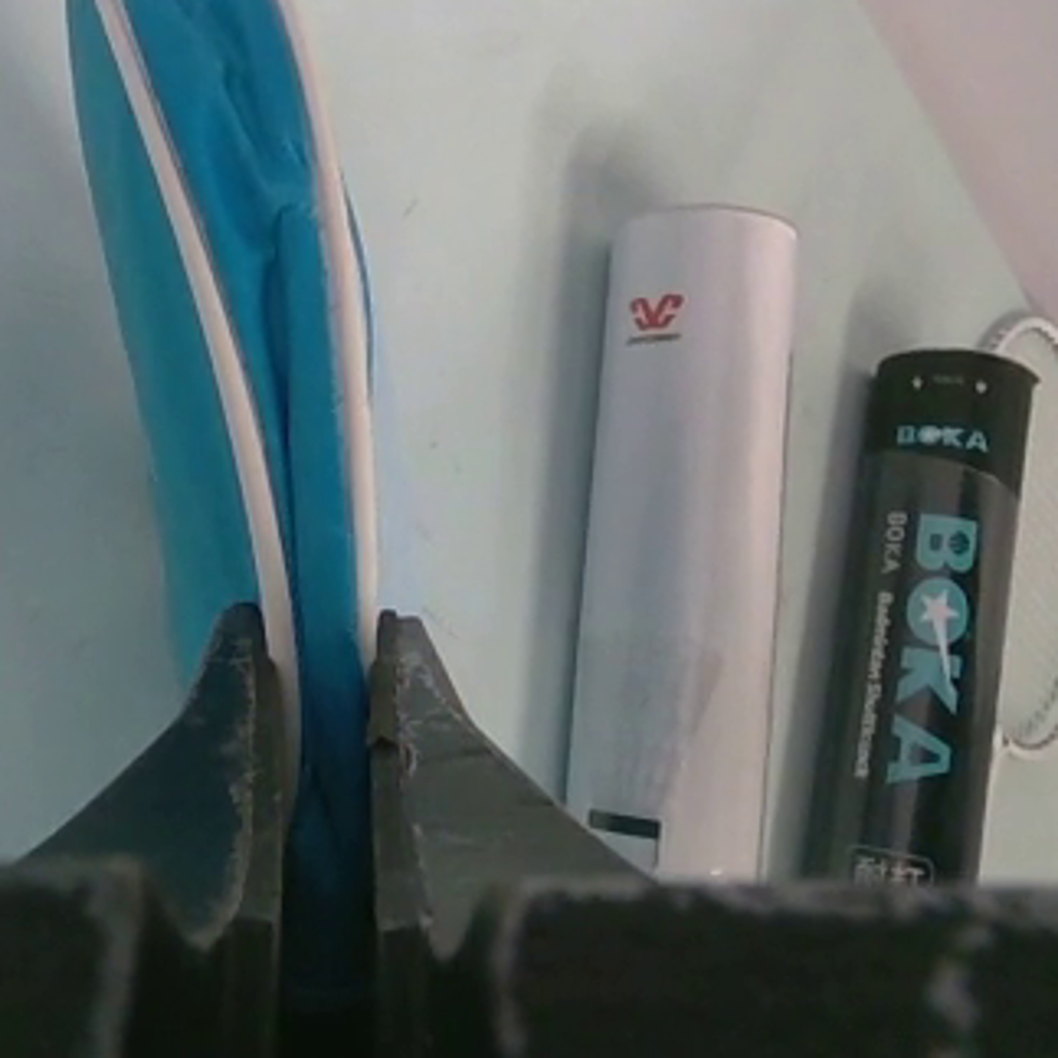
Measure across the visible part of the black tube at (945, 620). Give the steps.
Physical size: about 6.5 cm
Edges: (845, 607), (1004, 629)
Size in the image = sqrt((1004 - 845)^2 + (629 - 607)^2) = 161 px
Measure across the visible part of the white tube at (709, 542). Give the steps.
Physical size: about 6.4 cm
Edges: (586, 535), (779, 547)
Size in the image = sqrt((779 - 586)^2 + (547 - 535)^2) = 193 px
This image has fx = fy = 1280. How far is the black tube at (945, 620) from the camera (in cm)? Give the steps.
Distance = focal length * physical size / size in the image = 1280 * 6.5 / 161 = 51.7 cm
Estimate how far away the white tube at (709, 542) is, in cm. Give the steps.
Distance = focal length * physical size / size in the image = 1280 * 6.4 / 193 = 42.4 cm
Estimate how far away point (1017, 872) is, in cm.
68.0
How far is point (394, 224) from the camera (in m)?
0.409
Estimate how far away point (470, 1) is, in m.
0.433
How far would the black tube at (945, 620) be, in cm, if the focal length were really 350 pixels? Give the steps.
Distance = focal length * physical size / size in the image = 350 * 6.5 / 161 = 14.1 cm
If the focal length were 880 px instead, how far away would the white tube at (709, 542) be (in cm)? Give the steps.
Distance = focal length * physical size / size in the image = 880 * 6.4 / 193 = 29.2 cm
